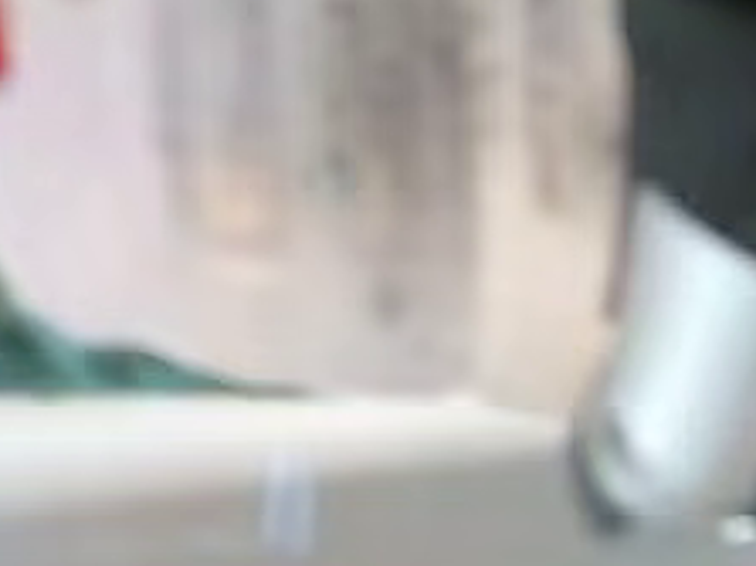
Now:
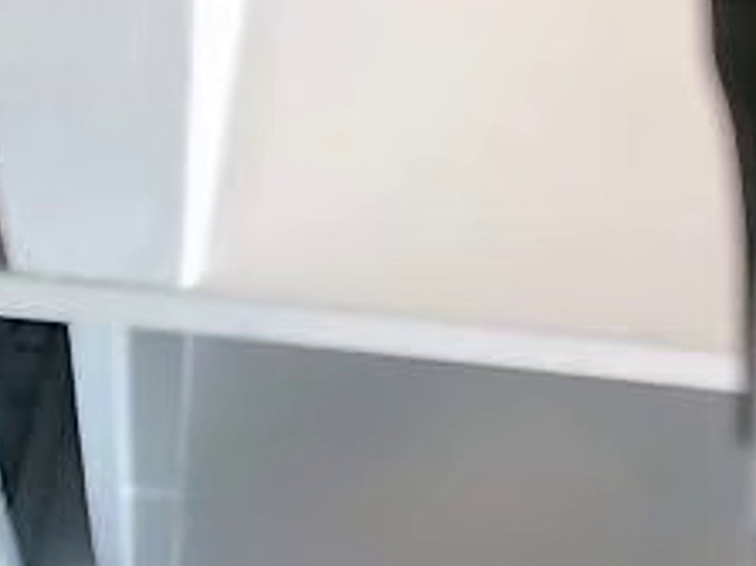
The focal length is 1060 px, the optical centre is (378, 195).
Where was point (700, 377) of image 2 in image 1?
[496, 421]
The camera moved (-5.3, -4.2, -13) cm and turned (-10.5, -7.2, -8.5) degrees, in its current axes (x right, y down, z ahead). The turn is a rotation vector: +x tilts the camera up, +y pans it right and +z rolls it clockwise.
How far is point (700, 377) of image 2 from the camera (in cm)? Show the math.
In image 1: (496, 421)
Lens distortion: small
With the camera's turn undone = (496, 421) rotated by (10.5, 7.2, 8.5) degrees = (608, 251)
Parallax in y = 251 - 377 = -126 px
Pixels from centre = 251 - 195 = 56 px
Depth = (focal length × move down - pixels from centre × move ahead) / parallax = (1060 × (-4.2) - 56 × (-13)) / (-126) = (-4452 - (-728)) / (-126) = -3724 / (-126) = 29.6 cm
